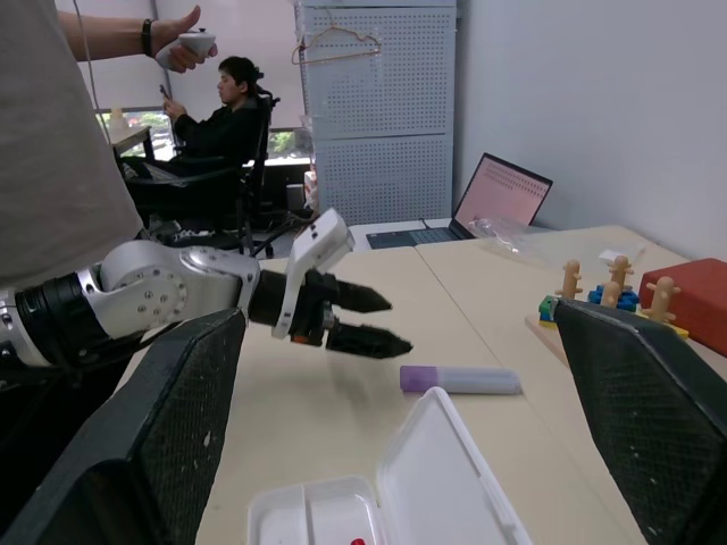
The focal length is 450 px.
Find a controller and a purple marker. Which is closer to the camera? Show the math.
Controller: at (200, 42), depth ~ 78.8 cm
Purple marker: at (415, 377), depth ~ 42.6 cm
Depths: 42.6 < 78.8
Answer: purple marker
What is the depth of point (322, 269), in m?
0.379
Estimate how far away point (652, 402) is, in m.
0.068
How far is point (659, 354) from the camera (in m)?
0.068
